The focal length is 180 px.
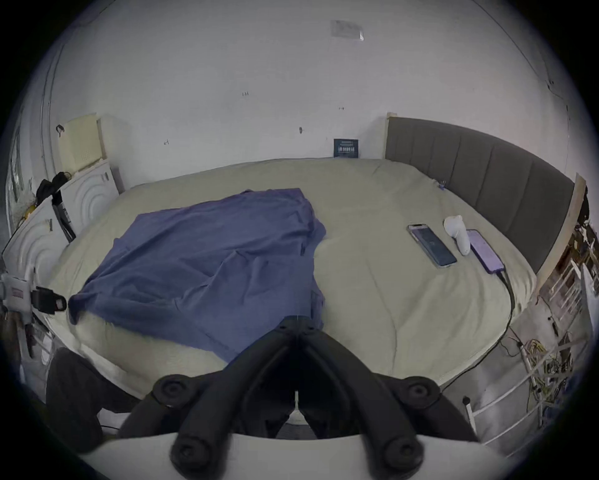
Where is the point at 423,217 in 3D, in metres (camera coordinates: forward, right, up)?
(0.420, 0.349, 0.065)

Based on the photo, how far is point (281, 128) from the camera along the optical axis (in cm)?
99.3

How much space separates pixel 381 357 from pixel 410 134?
3.358 feet

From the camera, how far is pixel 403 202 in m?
0.484

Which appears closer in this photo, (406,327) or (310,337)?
(310,337)

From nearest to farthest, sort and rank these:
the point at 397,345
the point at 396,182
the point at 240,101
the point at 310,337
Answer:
the point at 310,337
the point at 397,345
the point at 396,182
the point at 240,101

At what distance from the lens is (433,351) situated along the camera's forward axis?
173mm

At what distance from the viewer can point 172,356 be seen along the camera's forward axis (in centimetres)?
18.3

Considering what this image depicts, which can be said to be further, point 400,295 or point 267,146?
point 267,146

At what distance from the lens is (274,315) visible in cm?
22.4

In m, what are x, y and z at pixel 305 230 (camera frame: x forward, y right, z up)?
(0.363, 0.012, 0.020)

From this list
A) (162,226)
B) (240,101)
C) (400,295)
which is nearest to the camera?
(400,295)

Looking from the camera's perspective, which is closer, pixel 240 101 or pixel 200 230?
pixel 200 230

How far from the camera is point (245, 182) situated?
0.682m

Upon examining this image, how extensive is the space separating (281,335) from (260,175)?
2.553 feet

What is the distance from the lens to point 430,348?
17.7 centimetres

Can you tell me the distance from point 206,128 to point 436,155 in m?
1.320

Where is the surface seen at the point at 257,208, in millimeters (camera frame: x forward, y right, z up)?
(451, -110, 82)

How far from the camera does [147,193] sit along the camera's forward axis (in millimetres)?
764

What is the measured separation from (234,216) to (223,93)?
0.989 meters

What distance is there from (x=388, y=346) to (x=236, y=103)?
1.312 meters

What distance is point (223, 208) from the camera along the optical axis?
18.52 inches

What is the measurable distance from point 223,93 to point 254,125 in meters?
0.314
